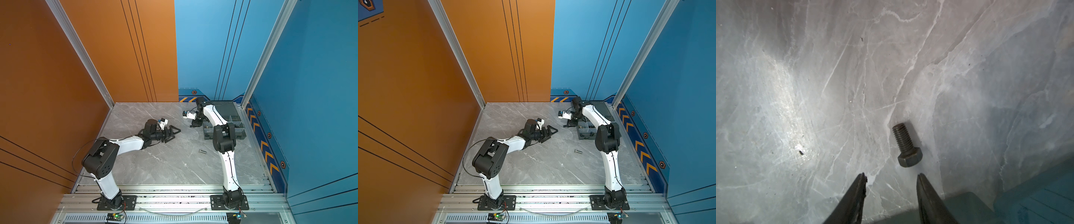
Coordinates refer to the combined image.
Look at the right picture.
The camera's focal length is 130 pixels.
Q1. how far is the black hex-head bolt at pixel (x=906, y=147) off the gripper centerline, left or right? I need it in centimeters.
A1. 1.8 centimeters right

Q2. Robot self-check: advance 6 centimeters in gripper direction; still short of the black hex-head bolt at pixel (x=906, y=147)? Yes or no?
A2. no

